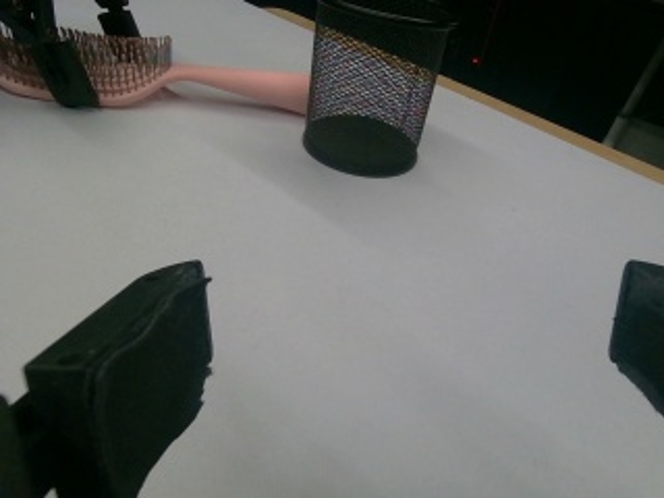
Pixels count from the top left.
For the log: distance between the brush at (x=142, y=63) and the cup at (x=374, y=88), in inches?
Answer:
Estimated: 6.9 in.
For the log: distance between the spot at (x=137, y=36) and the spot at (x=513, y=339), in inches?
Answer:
Estimated: 13.8 in.
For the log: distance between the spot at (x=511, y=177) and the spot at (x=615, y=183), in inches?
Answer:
Estimated: 3.8 in.
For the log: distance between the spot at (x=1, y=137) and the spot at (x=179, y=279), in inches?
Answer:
Estimated: 10.2 in.
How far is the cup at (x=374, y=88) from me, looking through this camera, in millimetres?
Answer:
It's 266 mm away.
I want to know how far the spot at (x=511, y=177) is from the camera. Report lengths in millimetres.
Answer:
Its depth is about 326 mm.
